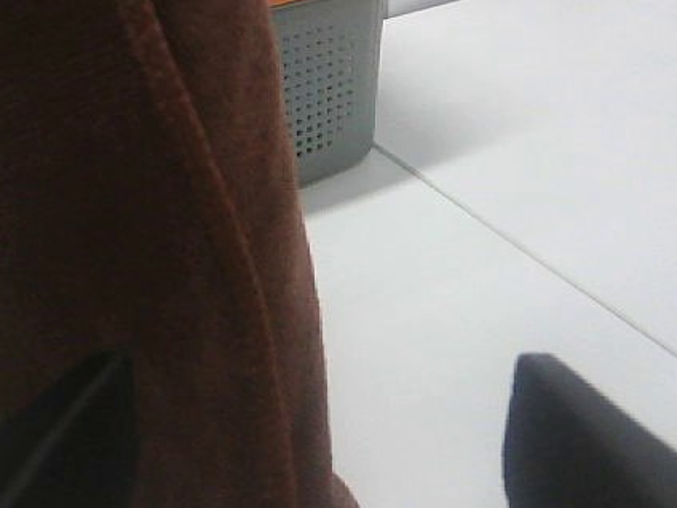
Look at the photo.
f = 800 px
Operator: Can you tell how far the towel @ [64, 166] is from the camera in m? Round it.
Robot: 0.11
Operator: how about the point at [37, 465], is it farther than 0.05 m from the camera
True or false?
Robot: true
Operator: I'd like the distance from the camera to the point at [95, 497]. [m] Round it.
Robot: 0.10
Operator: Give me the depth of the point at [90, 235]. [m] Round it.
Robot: 0.11
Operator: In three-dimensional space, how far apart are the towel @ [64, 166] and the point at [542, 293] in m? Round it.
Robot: 0.32
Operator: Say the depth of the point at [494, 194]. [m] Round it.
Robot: 0.46
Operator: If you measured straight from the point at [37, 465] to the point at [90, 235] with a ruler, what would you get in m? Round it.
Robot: 0.04
